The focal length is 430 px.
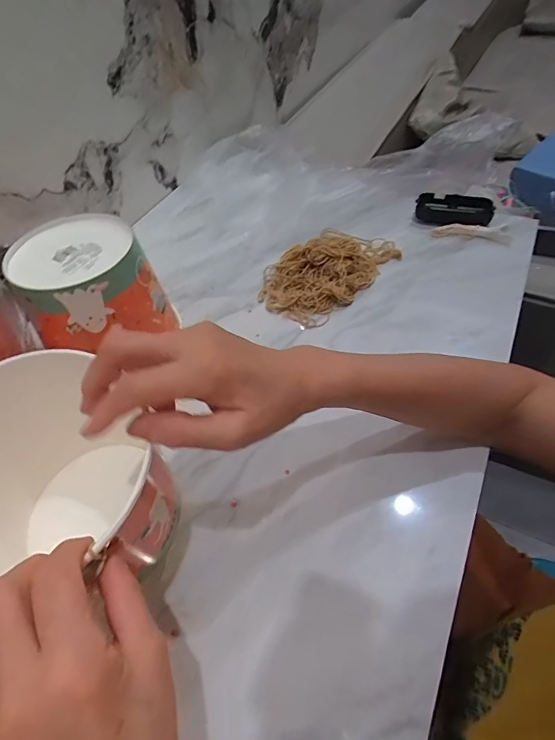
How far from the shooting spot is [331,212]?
0.668m

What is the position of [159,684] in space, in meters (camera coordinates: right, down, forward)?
(-0.059, 0.157, 0.216)

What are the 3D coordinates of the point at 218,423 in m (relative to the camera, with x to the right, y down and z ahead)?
(-0.035, 0.032, 0.256)

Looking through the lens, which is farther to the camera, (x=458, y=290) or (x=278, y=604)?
(x=458, y=290)

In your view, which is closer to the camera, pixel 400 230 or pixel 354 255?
pixel 354 255

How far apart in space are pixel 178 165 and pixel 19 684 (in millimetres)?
773

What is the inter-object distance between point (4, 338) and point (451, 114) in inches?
49.18

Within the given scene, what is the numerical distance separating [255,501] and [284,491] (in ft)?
0.094

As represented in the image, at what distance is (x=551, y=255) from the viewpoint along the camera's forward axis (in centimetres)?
68.9

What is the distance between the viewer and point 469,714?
28.6 cm

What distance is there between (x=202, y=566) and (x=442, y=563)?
0.205m

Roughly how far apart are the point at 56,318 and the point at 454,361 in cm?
37.8

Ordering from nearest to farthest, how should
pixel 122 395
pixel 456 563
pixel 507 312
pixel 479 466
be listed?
pixel 122 395 < pixel 456 563 < pixel 479 466 < pixel 507 312

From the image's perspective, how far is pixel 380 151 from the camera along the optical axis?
116.0cm

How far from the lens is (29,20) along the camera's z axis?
1.691 feet

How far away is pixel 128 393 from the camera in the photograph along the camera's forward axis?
0.830 feet

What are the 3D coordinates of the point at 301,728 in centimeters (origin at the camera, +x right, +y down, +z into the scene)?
(1.7, 25.0, 30.0)

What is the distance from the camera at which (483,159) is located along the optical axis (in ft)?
2.611

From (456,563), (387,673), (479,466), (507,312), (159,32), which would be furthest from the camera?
(159,32)

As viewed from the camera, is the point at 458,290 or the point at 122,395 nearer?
the point at 122,395

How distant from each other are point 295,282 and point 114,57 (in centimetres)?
40.7

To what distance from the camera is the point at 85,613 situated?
7.79 inches

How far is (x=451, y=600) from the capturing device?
34.9 centimetres
